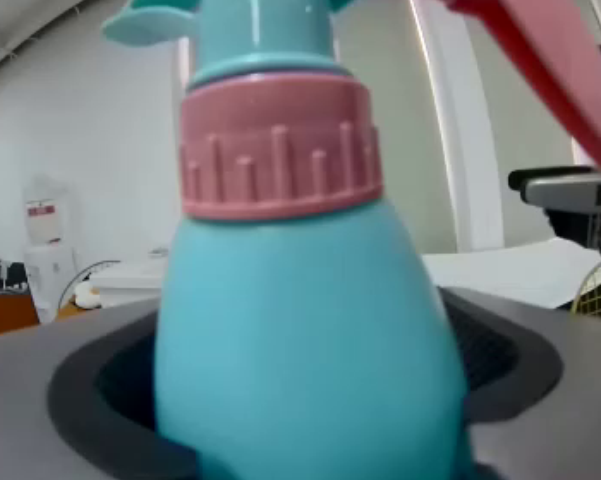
The camera is separated from the point at (x=98, y=83) by 4.3 ft.
The scene depth at the point at (x=522, y=143) is 3.9 ft.
From where the picture was taken, the point at (x=510, y=122) is about 3.8 ft away.
Straight-line distance, the point at (x=100, y=148) to the point at (x=474, y=112): 7.6 ft.
Between the point at (x=176, y=206) and the point at (x=474, y=112), the nearer to the camera turns out to be the point at (x=474, y=112).
